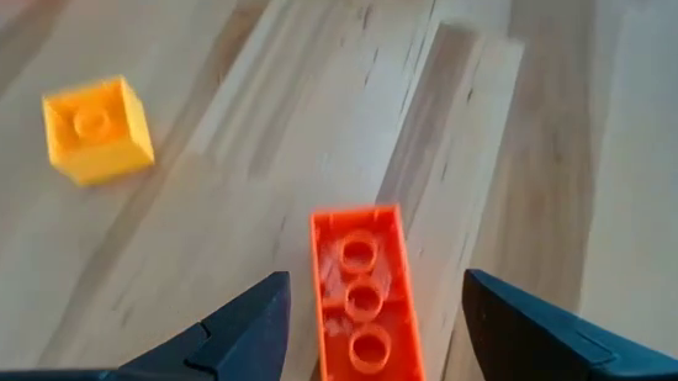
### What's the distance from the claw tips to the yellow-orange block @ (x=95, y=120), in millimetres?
132 mm.

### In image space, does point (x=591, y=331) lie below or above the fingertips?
Point (x=591, y=331) appears below the fingertips in the shot.

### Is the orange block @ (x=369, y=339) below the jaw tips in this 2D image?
Yes.

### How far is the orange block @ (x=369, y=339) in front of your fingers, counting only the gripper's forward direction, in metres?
It's 0.013 m.

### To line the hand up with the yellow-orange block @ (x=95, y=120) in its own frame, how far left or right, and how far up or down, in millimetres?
It's 108 mm left and 37 mm up in the gripper's frame.

